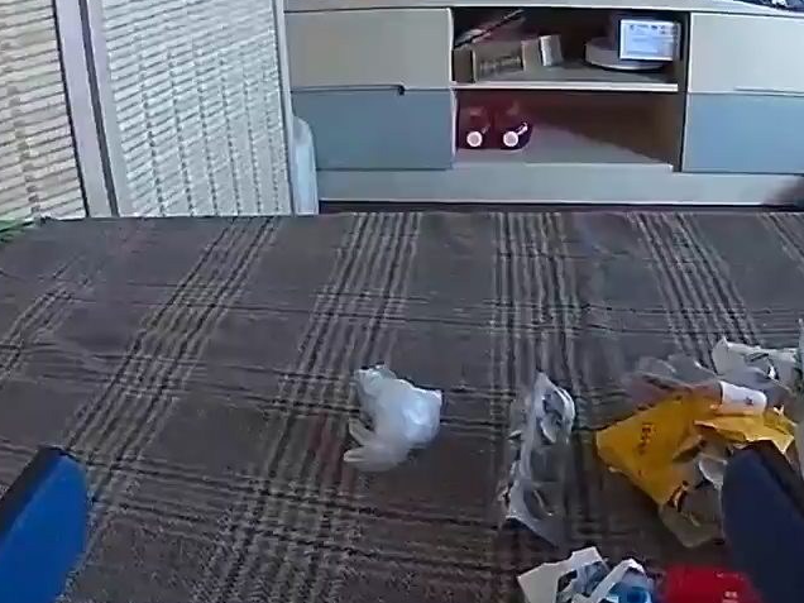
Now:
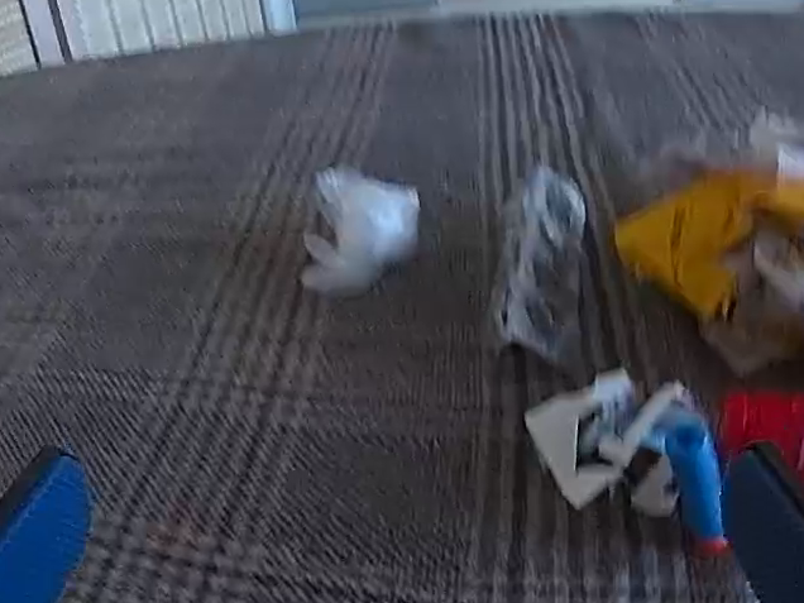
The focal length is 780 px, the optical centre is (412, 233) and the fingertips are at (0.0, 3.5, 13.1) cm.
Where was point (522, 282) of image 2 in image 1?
[521, 472]
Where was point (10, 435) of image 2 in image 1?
[99, 560]
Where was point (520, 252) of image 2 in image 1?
[521, 447]
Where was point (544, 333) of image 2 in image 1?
[536, 514]
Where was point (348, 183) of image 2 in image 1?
[384, 380]
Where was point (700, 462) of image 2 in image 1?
out of view
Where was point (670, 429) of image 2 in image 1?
[624, 590]
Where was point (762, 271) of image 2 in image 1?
[705, 474]
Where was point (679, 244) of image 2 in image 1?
[645, 449]
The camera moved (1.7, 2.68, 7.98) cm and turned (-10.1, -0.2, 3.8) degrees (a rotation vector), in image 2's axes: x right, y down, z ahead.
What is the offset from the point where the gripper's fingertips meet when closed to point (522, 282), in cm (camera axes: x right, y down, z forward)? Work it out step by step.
In image 1: (521, 472)
Lens distortion: too large to triangulate
Depth ≈ 26.7 cm
Right of the camera = (x - centre x) × depth / focal length = (522 - 412) × 26.7 / 780 = 3.8 cm
Down from the camera = (y - centre y) × depth / focal length = (282 - 233) × 26.7 / 780 = 1.7 cm
Offset = (right, down, depth) - fingertips = (3.8, 1.7, 26.7) - (0.0, 3.5, 13.1) = (3.8, -1.8, 13.6) cm
Between the fingers? no
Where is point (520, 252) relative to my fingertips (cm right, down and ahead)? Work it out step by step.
In image 1: (521, 447)
Lens distortion: too large to triangulate
Depth ≈ 28.1 cm
Right of the camera = (x - centre x) × depth / focal length = (520 - 412) × 28.1 / 780 = 3.9 cm
Down from the camera = (y - centre y) × depth / focal length = (252 - 233) × 28.1 / 780 = 0.7 cm
Offset = (right, down, depth) - fingertips = (3.9, 0.7, 28.1) - (0.0, 3.5, 13.1) = (3.9, -2.8, 15.0) cm
Between the fingers? no
